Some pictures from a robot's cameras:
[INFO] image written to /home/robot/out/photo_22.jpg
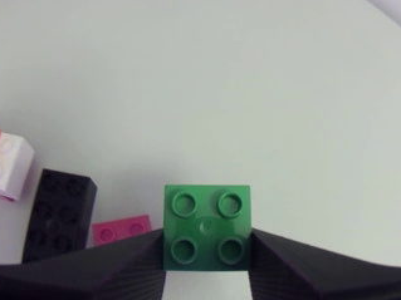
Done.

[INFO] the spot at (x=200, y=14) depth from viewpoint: 24.3 cm
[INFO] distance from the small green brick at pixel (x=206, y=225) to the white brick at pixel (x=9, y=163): 10.9 cm
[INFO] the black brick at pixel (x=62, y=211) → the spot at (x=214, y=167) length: 9.6 cm
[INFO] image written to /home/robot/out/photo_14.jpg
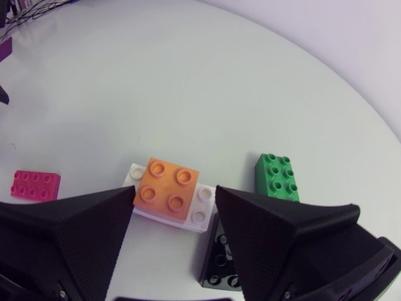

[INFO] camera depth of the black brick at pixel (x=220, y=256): 12.4 cm
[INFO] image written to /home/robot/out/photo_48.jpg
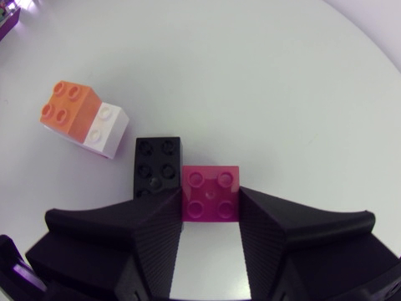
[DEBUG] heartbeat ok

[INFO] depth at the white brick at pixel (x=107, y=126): 10.9 cm
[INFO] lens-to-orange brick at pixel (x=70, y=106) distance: 9.1 cm
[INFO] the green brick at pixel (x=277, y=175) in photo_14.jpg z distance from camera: 15.5 cm
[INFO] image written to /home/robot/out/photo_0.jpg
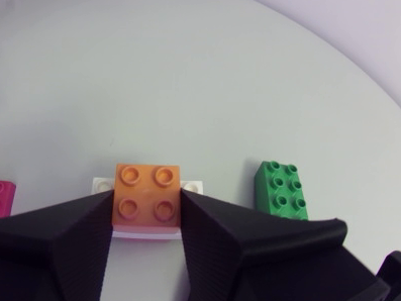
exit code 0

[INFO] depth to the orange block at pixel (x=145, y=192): 10.5 cm
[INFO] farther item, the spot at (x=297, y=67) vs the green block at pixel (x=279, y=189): The spot at (x=297, y=67)
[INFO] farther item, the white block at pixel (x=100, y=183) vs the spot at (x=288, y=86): The spot at (x=288, y=86)
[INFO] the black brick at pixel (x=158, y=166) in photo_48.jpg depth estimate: 12.1 cm
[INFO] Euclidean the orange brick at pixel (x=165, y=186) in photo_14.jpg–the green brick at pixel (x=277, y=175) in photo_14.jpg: 9.9 cm
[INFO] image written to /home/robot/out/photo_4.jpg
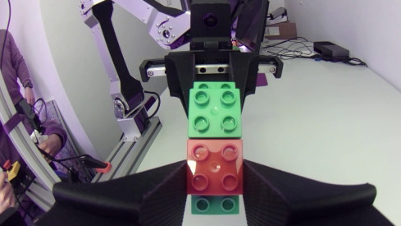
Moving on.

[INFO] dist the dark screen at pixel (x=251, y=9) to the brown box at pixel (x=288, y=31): 125.8 cm
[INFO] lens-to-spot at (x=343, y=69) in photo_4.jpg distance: 64.1 cm
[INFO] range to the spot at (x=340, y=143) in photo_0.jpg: 22.9 cm
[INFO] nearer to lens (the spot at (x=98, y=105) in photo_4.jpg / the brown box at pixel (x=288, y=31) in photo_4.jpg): The spot at (x=98, y=105) in photo_4.jpg
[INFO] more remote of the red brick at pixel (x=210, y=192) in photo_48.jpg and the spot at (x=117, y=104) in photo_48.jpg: The spot at (x=117, y=104) in photo_48.jpg
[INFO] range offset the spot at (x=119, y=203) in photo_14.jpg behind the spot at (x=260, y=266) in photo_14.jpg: 2.3 cm
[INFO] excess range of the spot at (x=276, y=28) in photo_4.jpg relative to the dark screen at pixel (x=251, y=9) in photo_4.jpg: 100.7 cm
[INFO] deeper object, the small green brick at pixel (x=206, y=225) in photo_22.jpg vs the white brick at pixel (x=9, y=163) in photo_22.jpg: The white brick
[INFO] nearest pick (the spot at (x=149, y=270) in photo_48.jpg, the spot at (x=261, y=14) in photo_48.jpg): The spot at (x=149, y=270) in photo_48.jpg
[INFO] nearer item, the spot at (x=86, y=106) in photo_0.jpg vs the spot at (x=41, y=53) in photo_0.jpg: The spot at (x=86, y=106) in photo_0.jpg
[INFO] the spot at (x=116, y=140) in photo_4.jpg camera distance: 155.6 cm
